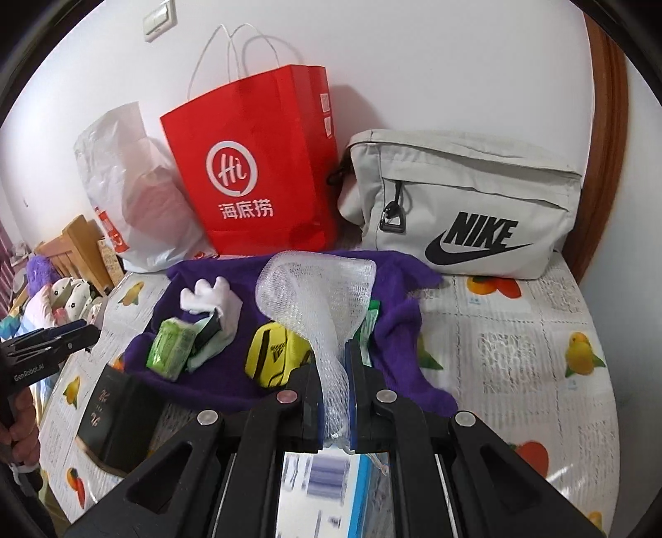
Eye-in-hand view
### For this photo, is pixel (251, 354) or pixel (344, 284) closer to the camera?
Pixel (344, 284)

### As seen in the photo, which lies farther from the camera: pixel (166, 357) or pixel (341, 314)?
Pixel (166, 357)

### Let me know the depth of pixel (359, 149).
27.8 cm

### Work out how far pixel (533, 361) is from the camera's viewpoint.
21.2 cm

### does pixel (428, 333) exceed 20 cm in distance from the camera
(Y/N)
Y

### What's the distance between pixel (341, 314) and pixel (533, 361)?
24.3 cm

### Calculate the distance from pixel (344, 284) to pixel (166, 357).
23.6 cm

